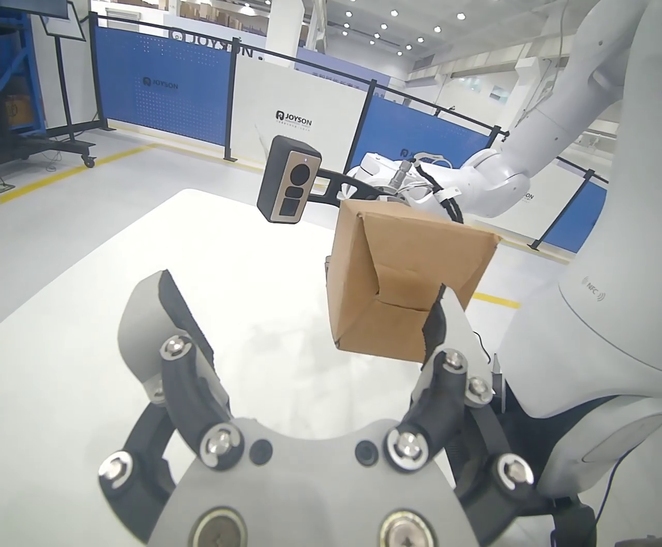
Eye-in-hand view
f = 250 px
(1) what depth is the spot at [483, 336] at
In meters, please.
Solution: About 1.572 meters from the camera.
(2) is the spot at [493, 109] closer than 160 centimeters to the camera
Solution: no
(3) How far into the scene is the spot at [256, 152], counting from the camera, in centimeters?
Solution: About 294.4 centimeters.
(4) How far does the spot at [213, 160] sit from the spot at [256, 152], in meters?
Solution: Somewhere around 0.514 meters.
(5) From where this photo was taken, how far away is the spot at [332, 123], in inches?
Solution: 105.3 inches or so.
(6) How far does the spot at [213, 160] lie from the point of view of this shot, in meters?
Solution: Somewhere near 2.817 meters.
